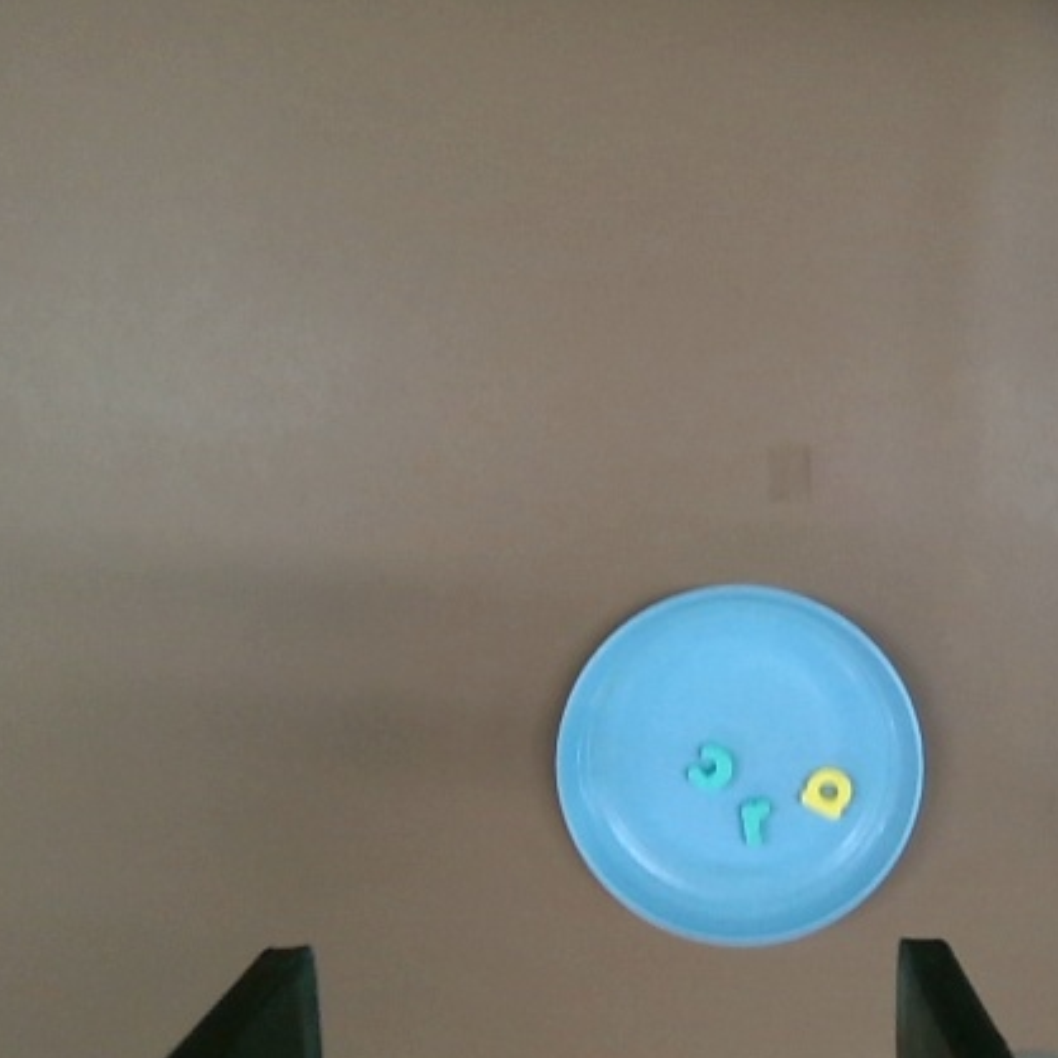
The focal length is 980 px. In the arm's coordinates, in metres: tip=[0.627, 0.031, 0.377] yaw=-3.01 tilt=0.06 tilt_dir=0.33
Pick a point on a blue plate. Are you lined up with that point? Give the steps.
Blue plate: at (694, 687)
Spot straight below the gripper: (702, 638)
Gap right in the picture ~ -0.005 m
Gap up in the picture ~ -0.028 m
Picture right, in the arm's axes = (cos(yaw), sin(yaw)) = (cos(-3.01), sin(-3.01)) = (-0.991, -0.131)
Picture up, in the arm's axes = (-sin(yaw), cos(yaw)) = (0.131, -0.991)
Move = gap right * picture right + gap up * picture up = -0.005 * (-0.991, -0.131) + (-0.028) * (0.131, -0.991) = (0.001, 0.028) m
Goal = tip + move = (0.627, 0.031) + (0.001, 0.028) = (0.628, 0.059) m
Distance to move = sqrt(0.001**2 + 0.028**2) = 0.028 m
Lined up (within 0.02 m)? 0.028 >= 0.02, so no
